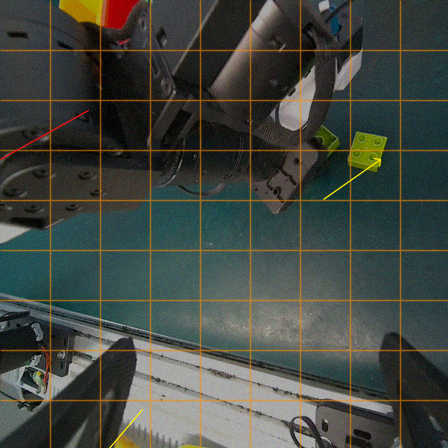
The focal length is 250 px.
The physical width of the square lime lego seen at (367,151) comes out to 3 cm.
